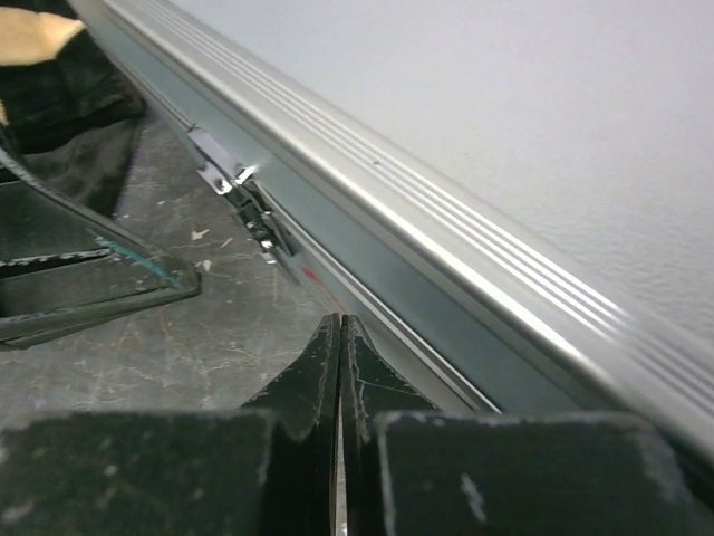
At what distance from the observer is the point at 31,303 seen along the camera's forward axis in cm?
17.6

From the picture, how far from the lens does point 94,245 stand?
0.188 metres

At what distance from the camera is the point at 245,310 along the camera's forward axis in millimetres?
251

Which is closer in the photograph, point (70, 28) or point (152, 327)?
point (152, 327)

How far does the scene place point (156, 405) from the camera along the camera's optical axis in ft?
0.778

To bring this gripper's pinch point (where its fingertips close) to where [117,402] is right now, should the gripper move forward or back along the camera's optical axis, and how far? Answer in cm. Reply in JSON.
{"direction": "forward", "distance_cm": 9.4}

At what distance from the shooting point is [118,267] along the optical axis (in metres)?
0.188

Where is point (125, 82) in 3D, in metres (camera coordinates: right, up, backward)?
(-0.165, 0.133, -0.339)

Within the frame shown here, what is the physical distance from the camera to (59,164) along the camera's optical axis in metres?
0.338

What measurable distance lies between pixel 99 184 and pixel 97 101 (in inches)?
2.48

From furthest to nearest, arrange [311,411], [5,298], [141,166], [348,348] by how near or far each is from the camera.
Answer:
[141,166] > [5,298] > [348,348] > [311,411]

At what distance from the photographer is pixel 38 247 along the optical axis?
18.2 cm

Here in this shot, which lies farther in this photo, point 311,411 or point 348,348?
point 348,348

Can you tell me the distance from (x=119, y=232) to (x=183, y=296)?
0.036 m

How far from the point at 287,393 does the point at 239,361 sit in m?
0.161

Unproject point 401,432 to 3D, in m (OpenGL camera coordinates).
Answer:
(0.003, -0.011, -0.033)

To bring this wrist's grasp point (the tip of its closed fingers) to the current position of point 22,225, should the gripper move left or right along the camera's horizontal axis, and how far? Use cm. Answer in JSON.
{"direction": "left", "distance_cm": 12.4}

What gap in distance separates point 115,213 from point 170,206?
43 millimetres

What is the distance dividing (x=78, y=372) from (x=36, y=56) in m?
0.224

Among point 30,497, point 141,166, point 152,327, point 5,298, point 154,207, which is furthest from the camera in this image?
point 141,166

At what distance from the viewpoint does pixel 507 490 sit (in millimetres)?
31

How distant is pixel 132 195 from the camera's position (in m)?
0.324

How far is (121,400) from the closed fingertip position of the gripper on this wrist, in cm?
15.9

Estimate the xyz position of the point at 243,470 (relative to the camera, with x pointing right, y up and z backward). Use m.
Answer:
(-0.007, -0.013, -0.031)

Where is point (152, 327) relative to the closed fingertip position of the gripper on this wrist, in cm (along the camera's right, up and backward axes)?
(-10.7, -1.6, -11.2)

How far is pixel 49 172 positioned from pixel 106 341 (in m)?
0.151
